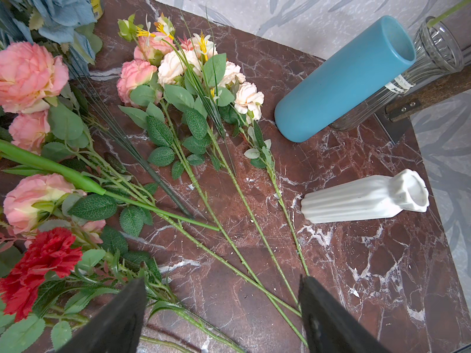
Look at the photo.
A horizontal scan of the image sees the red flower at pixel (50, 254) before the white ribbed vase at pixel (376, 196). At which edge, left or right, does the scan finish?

right

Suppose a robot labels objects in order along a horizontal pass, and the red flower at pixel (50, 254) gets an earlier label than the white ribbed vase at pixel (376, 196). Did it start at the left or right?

left

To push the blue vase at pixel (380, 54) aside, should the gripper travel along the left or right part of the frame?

right

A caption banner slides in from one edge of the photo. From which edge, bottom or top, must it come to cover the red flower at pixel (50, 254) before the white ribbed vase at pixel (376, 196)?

bottom

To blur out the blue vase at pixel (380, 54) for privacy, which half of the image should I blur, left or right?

right

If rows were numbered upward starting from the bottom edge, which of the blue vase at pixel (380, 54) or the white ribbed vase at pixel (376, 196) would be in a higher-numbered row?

the blue vase

